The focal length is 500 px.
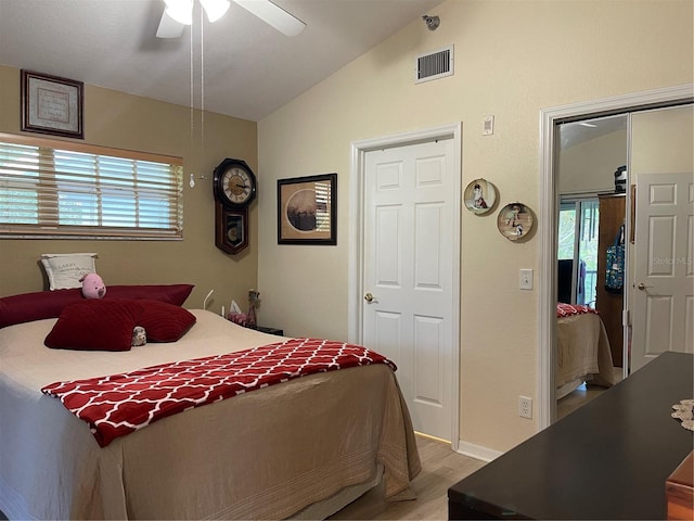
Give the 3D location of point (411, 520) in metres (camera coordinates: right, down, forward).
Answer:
(0.31, 1.24, 2.39)

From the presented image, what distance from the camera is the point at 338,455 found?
7.69 ft

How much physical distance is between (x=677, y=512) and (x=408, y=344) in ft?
9.51

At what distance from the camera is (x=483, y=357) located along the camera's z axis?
3098 millimetres

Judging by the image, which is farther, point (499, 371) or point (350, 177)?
point (350, 177)

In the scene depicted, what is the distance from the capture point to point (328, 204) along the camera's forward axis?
3900mm

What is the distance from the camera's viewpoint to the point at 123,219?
3.58 m

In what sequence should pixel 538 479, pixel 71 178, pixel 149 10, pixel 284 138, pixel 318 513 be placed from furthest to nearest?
pixel 284 138, pixel 71 178, pixel 149 10, pixel 318 513, pixel 538 479

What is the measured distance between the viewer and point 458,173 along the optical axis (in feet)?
10.4

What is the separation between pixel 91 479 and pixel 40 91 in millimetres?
2614

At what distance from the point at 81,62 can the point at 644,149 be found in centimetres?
328

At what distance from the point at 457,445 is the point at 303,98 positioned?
2.84 meters

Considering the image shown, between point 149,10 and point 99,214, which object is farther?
point 99,214

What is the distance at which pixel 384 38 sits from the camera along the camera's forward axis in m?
3.49

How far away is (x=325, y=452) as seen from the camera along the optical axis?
2285mm

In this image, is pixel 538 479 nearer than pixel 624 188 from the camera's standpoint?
Yes

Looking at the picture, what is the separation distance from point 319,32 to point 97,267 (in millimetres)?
2173

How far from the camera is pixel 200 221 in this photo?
402 centimetres

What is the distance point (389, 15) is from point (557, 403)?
2.59 metres

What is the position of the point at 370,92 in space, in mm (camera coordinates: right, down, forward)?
(168, -1210, 3623)

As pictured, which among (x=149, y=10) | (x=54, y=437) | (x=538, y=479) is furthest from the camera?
(x=149, y=10)

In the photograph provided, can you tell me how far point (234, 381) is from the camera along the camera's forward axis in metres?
2.03

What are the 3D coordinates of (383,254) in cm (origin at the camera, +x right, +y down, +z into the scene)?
(27, -4, 368)
